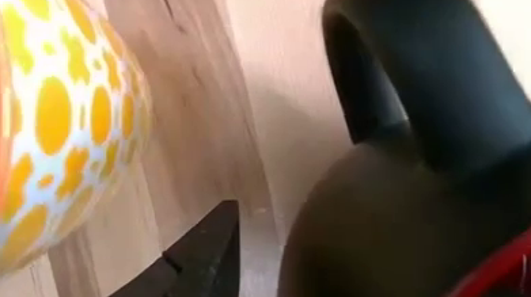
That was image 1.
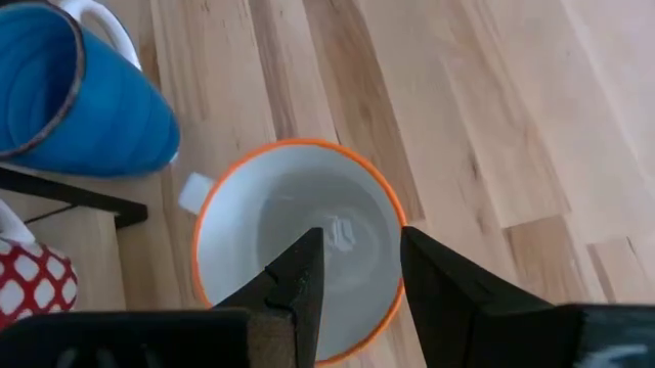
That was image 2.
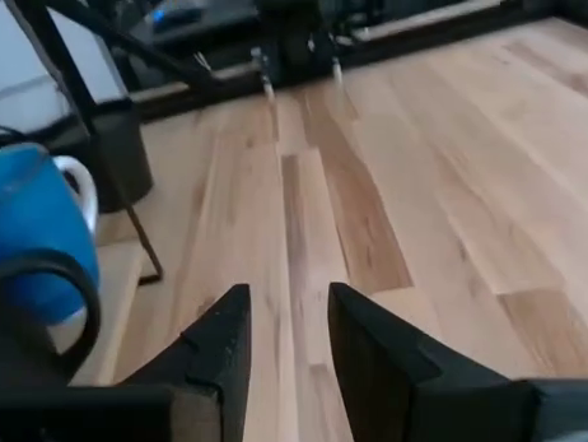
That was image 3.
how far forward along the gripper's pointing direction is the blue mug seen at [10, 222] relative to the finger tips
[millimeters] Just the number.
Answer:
121
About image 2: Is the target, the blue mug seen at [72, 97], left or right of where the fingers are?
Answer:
left
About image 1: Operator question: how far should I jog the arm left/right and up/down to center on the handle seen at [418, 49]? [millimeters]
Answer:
16 to the right, then 45 up
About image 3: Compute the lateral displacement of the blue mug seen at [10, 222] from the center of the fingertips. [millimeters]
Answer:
146 to the left
